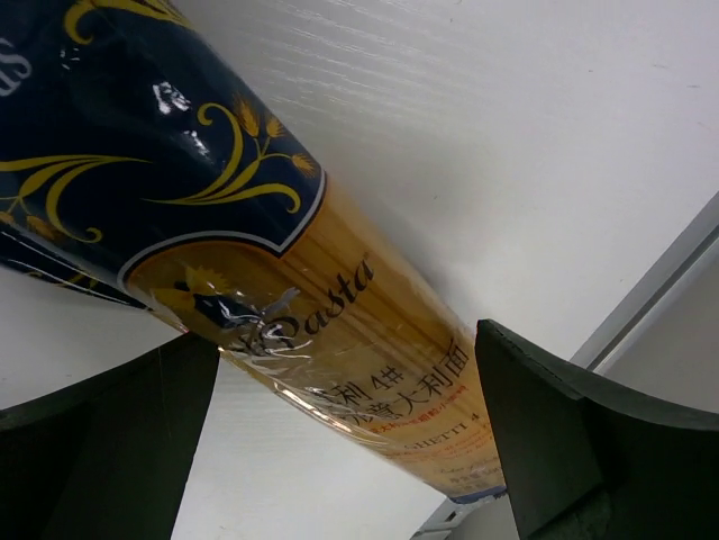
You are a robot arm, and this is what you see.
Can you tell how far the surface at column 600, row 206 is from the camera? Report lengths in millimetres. Around 169 mm.
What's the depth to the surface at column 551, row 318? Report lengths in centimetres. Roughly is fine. Around 21 cm.
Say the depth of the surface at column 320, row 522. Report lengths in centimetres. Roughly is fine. Around 29 cm.
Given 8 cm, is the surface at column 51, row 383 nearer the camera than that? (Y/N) N.
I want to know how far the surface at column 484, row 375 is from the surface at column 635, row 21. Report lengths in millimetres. Around 111 mm.
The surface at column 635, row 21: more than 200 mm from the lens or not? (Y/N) N.
